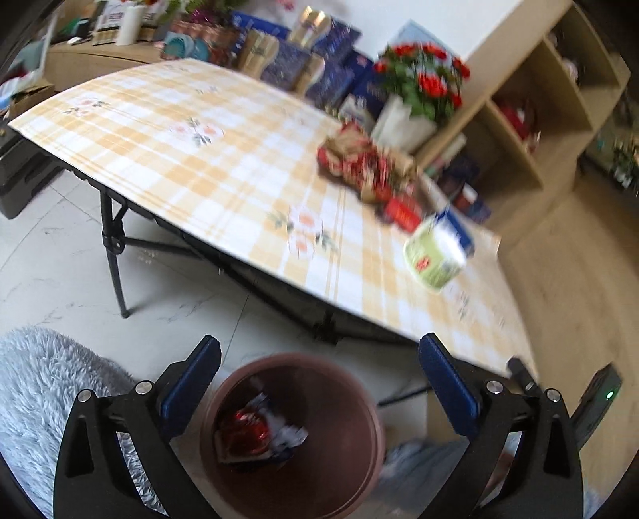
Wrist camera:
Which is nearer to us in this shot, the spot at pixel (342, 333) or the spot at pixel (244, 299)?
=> The spot at pixel (342, 333)
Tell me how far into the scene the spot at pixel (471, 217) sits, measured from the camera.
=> 83.3 cm
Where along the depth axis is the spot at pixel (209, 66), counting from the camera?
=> 43.7 cm
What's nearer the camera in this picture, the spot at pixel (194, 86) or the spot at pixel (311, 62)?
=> The spot at pixel (194, 86)
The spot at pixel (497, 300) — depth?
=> 48.0 cm
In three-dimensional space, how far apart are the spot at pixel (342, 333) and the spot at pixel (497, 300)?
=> 40.1 cm
